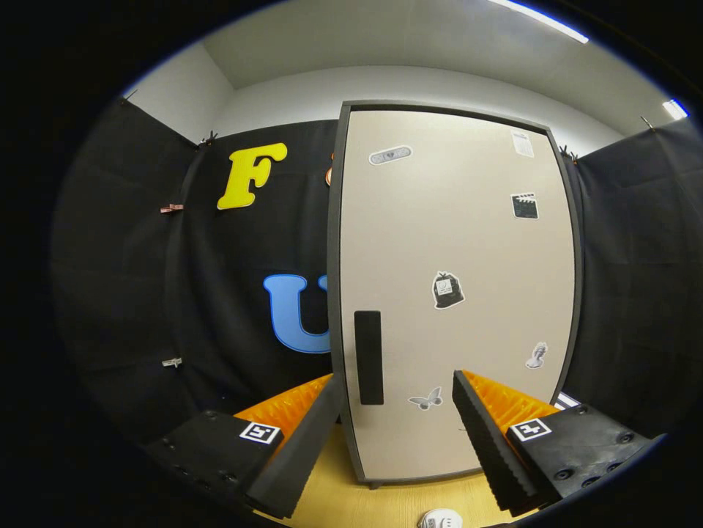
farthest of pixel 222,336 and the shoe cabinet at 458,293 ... Pixel 222,336
